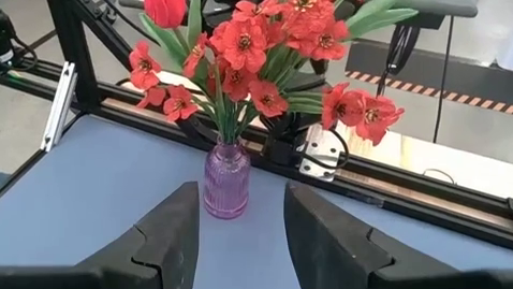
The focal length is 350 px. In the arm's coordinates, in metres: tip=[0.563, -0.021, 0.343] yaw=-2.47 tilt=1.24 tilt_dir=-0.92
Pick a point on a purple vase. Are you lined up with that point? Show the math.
Purple vase: pixel (228, 179)
Going straight down, the gripper lands: below the image
Error right in the image ≈ 0.020 m
Error up in the image ≈ 0.231 m
Image right, in the arm's axes = (cos(yaw), sin(yaw)) = (cos(-2.47), sin(-2.47)) = (-0.783, -0.622)
Image up, in the arm's axes = (-sin(yaw), cos(yaw)) = (0.622, -0.783)
Move = error right * image right + error up * image up = 0.020 * (-0.783, -0.622) + 0.231 * (0.622, -0.783) = (0.128, -0.193) m
New position = tip + move = (0.563, -0.021) + (0.128, -0.193) = (0.691, -0.214) m
Distance to move = sqrt(0.128^2 + (-0.193)^2) = 0.232 m
Lined up (within 0.02 m)? 0.232 >= 0.02, so no
